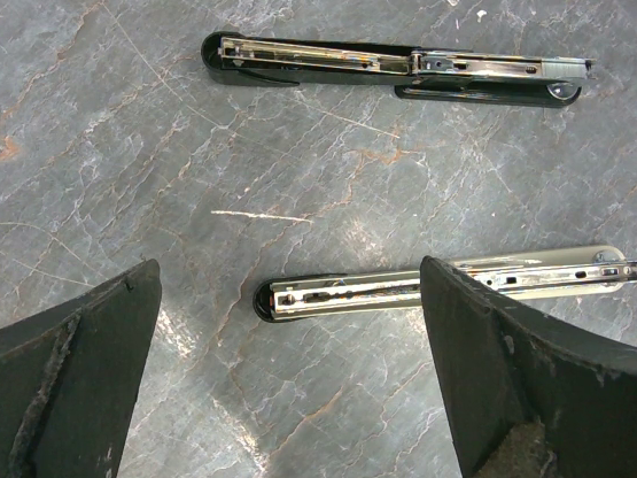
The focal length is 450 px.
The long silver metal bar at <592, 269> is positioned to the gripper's right.
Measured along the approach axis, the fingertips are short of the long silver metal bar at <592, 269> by 9.2 centimeters.
